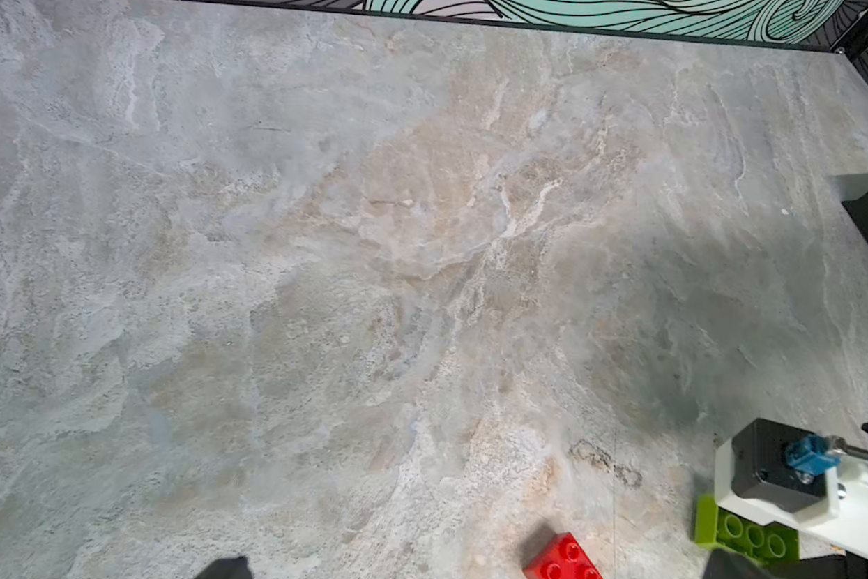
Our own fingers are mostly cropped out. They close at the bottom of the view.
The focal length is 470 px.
**Lateral offset, tool tip to the red brick?**
5.0cm to the right.

**Going 6.8cm along the direction the fingers point: short of the red brick still? (Y/N)**
Y.

